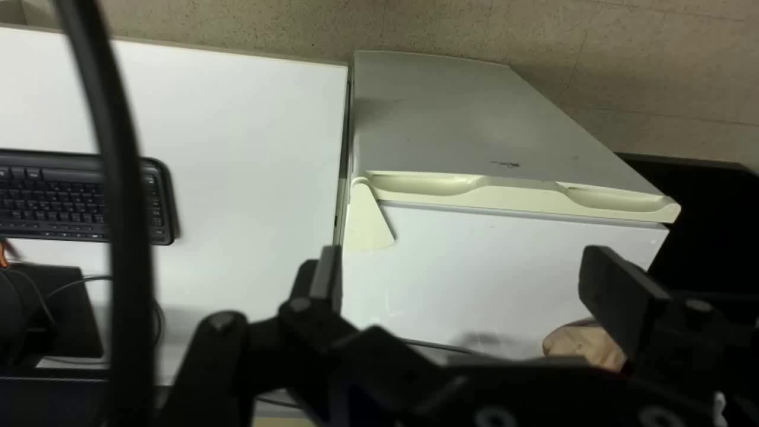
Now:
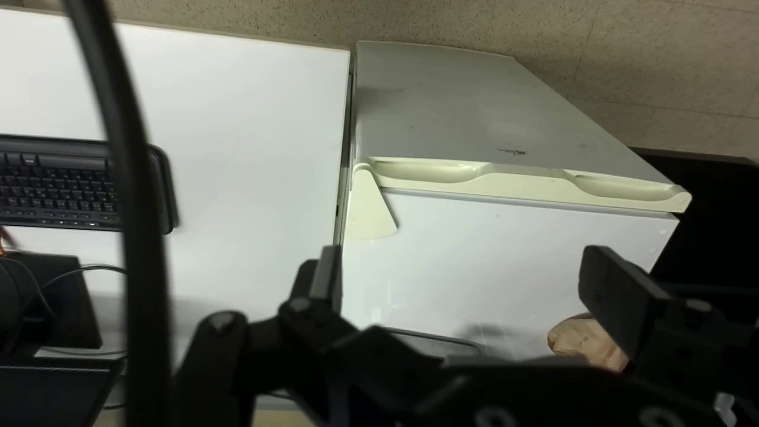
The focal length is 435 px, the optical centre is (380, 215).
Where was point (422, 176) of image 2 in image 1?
[418, 189]
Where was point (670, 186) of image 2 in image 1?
[660, 197]
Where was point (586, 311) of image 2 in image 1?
[583, 315]
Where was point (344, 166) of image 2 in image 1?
[342, 177]
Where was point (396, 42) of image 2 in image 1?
[393, 51]
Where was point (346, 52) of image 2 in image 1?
[342, 67]
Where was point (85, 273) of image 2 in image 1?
[88, 283]
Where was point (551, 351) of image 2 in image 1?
[547, 357]
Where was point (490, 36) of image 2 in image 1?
[486, 45]
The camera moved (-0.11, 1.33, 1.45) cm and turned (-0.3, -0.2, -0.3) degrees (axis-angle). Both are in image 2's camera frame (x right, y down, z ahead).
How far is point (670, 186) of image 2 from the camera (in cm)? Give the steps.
Same point in image 1: (660, 197)
Lens distortion: small
With the camera's turn undone = (660, 197) rotated by (0.3, 0.2, 0.3) degrees = (662, 196)
Parallax in y = 196 - 186 = 10 px
Pixels from centre = 196 - 215 = -19 px
Depth = (focal length * move down - pixels from centre * move ahead) / parallax = (435 * 1.33 - (-19) * 1.45) / 10 = (578.55 - (-27.55)) / 10 = 606.1 / 10 = 60.6 cm
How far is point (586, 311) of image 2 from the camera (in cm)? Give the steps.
Same point in image 1: (583, 315)
Lens distortion: small
With the camera's turn undone = (583, 315) rotated by (0.3, 0.2, 0.3) degrees = (584, 314)
Parallax in y = 314 - 311 = 3 px, too small to triangulate
Estimated depth: about 73.0 cm
